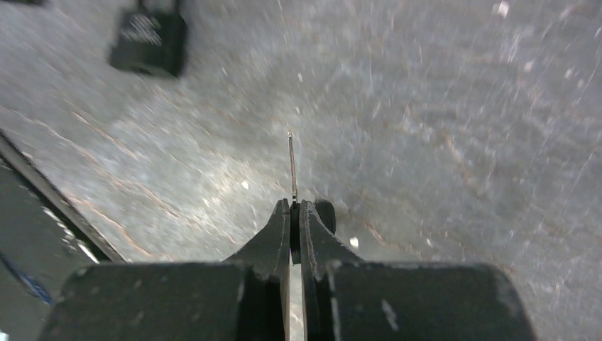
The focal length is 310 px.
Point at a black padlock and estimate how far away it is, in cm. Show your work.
Location: (147, 51)
Edge pixels: (119, 33), (185, 39)
Apparent size = √((185 - 119)² + (39 - 33)²) = 66 px
Physical size ≈ 5.0 cm
Depth = focal length · physical size / apparent size = 310 · 5.0 / 66 = 23.5 cm
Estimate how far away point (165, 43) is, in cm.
23.6
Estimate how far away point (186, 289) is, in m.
0.032
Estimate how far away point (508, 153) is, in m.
0.220
